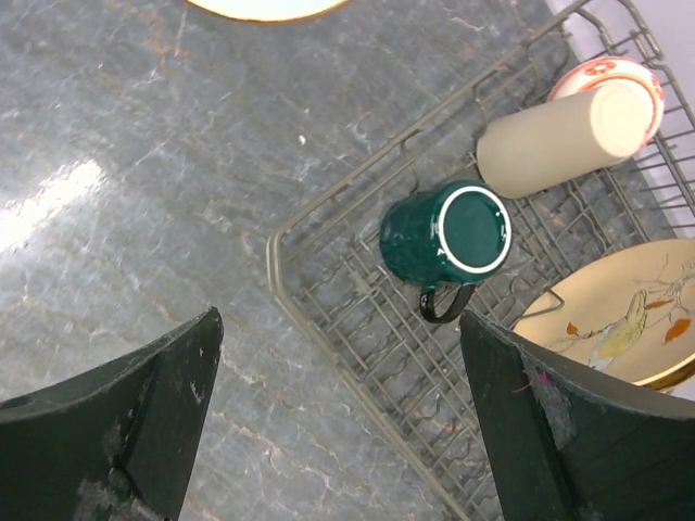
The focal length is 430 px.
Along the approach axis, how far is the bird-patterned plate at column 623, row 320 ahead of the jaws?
4.6 inches

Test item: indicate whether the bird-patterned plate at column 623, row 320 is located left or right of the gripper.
Right

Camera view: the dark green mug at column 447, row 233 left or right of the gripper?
Right

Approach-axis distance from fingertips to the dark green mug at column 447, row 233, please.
5.7 inches

